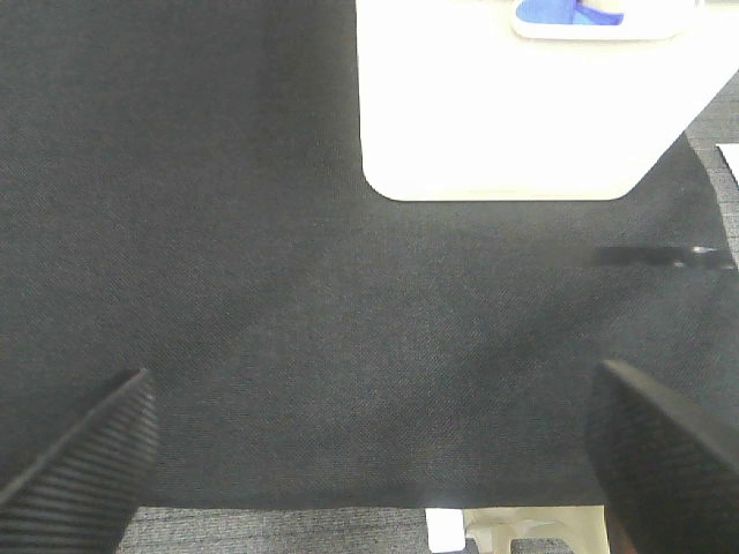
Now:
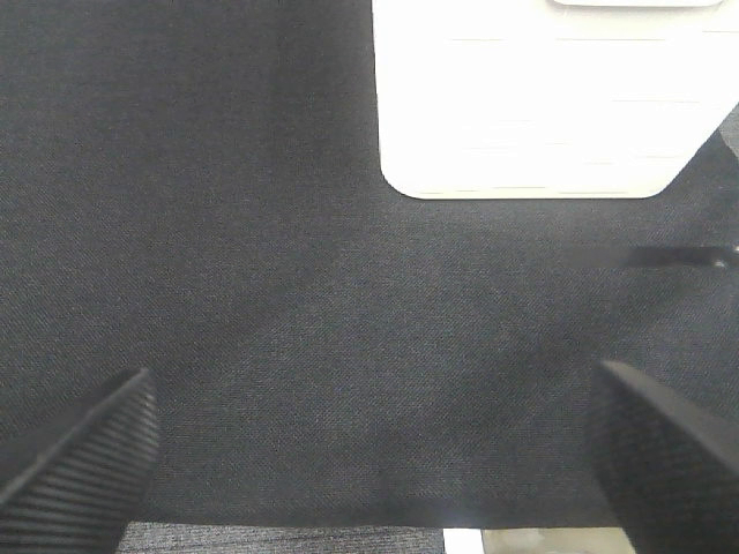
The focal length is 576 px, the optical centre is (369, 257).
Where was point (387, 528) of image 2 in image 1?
[367, 507]
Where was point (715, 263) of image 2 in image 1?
[674, 263]
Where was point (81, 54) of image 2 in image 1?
[70, 54]
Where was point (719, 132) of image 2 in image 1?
[685, 134]
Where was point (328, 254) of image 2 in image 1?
[312, 254]
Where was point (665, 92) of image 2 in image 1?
[625, 111]
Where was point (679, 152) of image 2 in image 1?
[640, 162]
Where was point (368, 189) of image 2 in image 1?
[351, 191]
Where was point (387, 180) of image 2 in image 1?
[368, 182]
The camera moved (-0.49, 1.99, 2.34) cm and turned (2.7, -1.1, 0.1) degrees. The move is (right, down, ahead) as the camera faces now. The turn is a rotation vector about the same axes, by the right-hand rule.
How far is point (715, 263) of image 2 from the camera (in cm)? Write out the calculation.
Same point in image 1: (674, 263)
Lens distortion: small
With the camera's turn undone = (674, 263) rotated by (-2.7, 1.1, -0.1) degrees = (689, 290)
Disparity in y = 290 − 263 = 27 px
Pixels from centre = 290 − 257 = 33 px
Depth = (focal length × move down − pixels from centre × move ahead) / disparity = (576 × 1.99 − 33 × 2.34) / 27 = (1146.24 − 77.22) / 27 = 1069.02 / 27 = 39.6 cm
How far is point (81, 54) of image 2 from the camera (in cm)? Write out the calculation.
Same point in image 1: (70, 54)
Lens distortion: small
With the camera's turn undone = (70, 54) rotated by (-2.7, 1.1, -0.1) degrees = (88, 86)
Disparity in y = 86 − 54 = 32 px
Pixels from centre = 86 − 257 = -171 px
Depth = (focal length × move down − pixels from centre × move ahead) / disparity = (576 × 1.99 − (-171) × 2.34) / 32 = (1146.24 − (-400.14)) / 32 = 1546.38 / 32 = 48.3 cm
